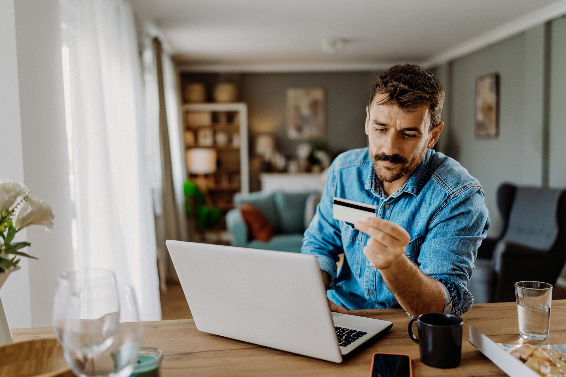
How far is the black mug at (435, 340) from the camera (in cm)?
81.4
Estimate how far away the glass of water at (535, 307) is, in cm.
94.9
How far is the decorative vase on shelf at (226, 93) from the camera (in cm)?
660.2
